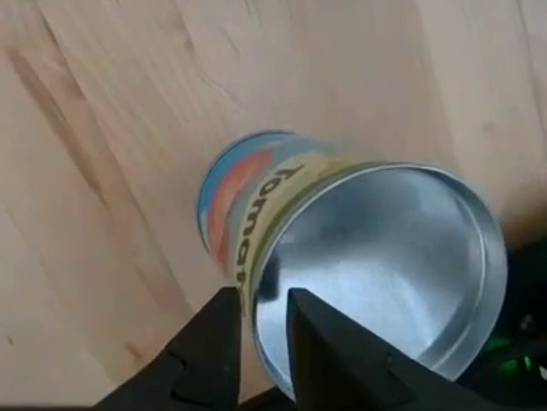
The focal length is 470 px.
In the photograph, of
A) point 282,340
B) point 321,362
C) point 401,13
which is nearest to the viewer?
point 321,362

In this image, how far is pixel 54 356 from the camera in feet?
0.639

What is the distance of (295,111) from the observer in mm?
199

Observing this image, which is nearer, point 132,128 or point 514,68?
point 132,128

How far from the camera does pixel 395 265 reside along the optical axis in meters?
0.122

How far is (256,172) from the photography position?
143 mm

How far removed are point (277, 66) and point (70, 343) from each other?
146mm

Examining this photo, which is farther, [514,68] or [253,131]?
[514,68]

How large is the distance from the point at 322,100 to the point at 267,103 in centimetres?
2.4

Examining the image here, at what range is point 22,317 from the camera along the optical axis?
18.7 cm

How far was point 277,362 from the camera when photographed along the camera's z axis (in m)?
0.111

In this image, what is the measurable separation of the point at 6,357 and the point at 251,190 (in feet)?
0.459

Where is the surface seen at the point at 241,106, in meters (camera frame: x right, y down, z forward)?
(-0.013, -0.040, 0.193)

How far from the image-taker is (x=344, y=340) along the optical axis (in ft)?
0.249

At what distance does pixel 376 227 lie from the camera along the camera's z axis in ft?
0.393

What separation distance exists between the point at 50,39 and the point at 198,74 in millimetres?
56

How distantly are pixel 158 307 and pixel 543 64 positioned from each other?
0.663ft

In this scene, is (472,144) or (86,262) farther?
(472,144)

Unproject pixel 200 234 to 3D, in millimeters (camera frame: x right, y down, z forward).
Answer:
(-31, 12, 197)

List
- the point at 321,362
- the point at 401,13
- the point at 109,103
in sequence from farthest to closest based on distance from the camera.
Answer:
1. the point at 401,13
2. the point at 109,103
3. the point at 321,362

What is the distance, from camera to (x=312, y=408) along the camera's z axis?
0.084 m

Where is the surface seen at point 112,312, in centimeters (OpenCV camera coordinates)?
(-7.0, 4.7, 19.7)

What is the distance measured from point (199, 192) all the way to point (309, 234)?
0.284ft
